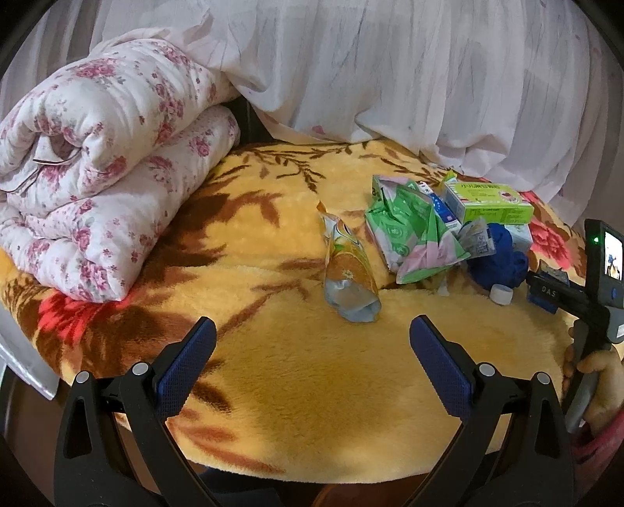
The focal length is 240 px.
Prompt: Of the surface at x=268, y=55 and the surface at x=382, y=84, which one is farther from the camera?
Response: The surface at x=382, y=84.

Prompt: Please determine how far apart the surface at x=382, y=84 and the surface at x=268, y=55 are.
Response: Around 27.0 cm.

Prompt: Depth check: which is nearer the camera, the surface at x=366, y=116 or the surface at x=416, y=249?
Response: The surface at x=416, y=249.

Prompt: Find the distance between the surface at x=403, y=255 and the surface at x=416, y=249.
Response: Around 4.1 cm.

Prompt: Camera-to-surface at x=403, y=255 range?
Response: Around 27.4 cm.

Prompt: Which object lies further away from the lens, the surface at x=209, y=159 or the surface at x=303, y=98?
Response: The surface at x=303, y=98.

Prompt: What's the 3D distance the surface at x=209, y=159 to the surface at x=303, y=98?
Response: Around 27.0 cm.

